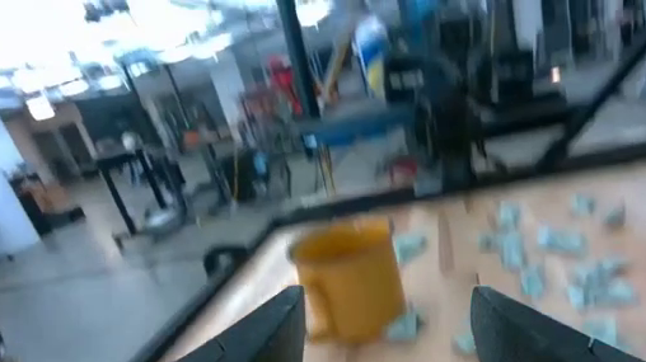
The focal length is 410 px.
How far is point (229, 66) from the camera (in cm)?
320.6
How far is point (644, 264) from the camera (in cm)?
37.8
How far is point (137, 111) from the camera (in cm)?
333.1
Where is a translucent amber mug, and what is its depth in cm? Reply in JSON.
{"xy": [346, 282], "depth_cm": 36.0}
